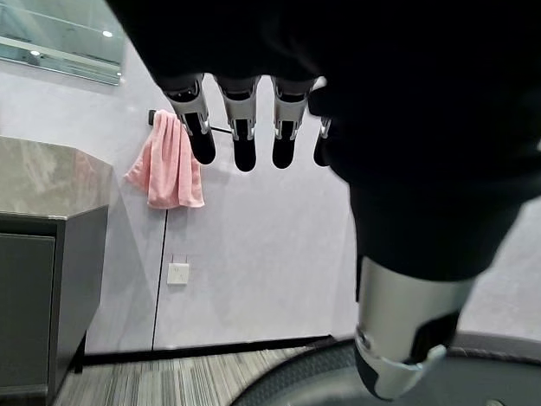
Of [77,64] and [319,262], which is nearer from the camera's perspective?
[77,64]

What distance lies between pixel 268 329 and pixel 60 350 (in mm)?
712

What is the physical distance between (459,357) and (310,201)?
102.6cm

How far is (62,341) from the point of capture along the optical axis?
500 millimetres

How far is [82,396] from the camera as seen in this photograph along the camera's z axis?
0.81 metres

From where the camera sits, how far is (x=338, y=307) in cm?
115.8

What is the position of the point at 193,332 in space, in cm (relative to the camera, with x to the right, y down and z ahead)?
(-28.0, 47.1, 95.6)

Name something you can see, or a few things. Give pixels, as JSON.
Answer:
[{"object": "grey cabinet", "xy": [46, 255]}, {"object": "pink towel", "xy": [166, 161]}]

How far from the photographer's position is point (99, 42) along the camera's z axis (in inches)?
35.58

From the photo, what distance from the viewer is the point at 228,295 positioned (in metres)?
1.00

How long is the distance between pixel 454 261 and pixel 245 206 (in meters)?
1.00

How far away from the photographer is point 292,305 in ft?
3.56

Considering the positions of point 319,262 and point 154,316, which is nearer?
point 154,316

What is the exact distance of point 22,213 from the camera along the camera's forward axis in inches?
18.39

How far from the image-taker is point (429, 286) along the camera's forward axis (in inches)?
2.60

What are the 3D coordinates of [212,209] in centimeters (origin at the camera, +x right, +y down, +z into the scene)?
(-21.7, 2.7, 100.6)

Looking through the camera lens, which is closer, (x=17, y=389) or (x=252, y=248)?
(x=17, y=389)
